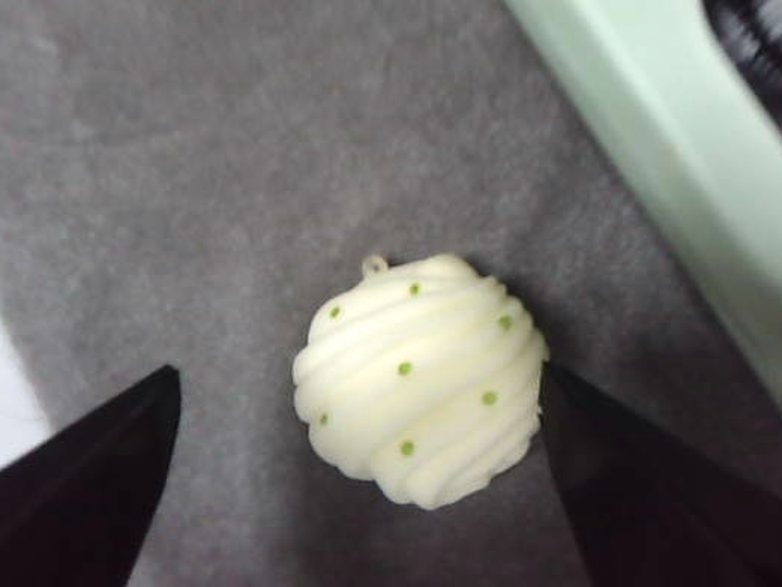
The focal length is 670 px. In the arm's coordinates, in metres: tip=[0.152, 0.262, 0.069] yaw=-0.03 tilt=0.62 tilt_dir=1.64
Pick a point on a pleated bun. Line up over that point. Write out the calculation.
Pleated bun: at (421, 376)
Where the gripper would land: (368, 387)
Offset right in the image ~ 0.011 m
Offset up in the image ~ 0.002 m
Image right, in the arm's axes = (cos(yaw), sin(yaw)) = (cos(-0.03), sin(-0.03)) = (1.000, -0.030)
Image up, in the arm's axes = (-sin(yaw), cos(yaw)) = (0.030, 1.000)
Move = offset right * image right + offset up * image up = 0.011 * (1.000, -0.030) + 0.002 * (0.030, 1.000) = (0.011, 0.002) m
Target = tip + move = (0.152, 0.262) + (0.011, 0.002) = (0.163, 0.264) m
Length of the move = sqrt(0.011**2 + 0.002**2) = 0.011 m
Lined up to begin with (within 0.02 m)? 0.011 < 0.02, so yes
